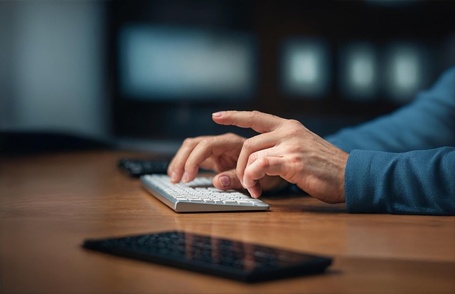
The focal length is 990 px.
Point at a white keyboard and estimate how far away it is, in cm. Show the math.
Pixel: (199, 196)
Edge pixels: (143, 186), (269, 207)
Span in the image = √((269 − 143)² + (207 − 186)²) = 128 px
True span ≈ 15.0 cm
Distance from the camera = focal length × true span ÷ span in the image = 990 × 15.0 ÷ 128 = 116.0 cm
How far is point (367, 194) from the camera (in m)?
1.122
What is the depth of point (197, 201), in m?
1.120
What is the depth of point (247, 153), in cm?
117.0
